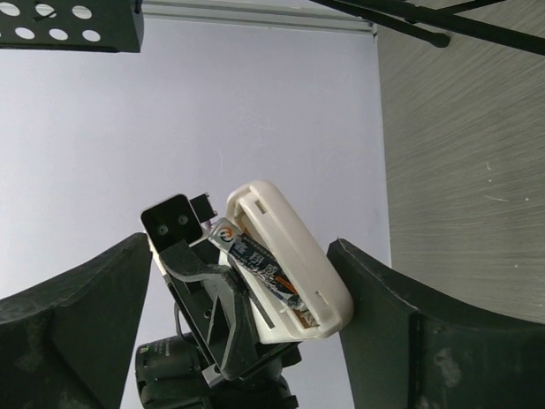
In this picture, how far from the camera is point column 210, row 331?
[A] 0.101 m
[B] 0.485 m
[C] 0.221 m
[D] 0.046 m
[C]
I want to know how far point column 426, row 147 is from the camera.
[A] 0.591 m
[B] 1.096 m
[A]
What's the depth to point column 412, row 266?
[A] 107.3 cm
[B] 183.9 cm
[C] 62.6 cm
[C]
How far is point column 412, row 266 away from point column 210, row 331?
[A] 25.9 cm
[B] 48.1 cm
[B]
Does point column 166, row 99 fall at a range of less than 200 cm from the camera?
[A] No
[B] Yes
[B]
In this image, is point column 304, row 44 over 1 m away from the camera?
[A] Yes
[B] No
[B]
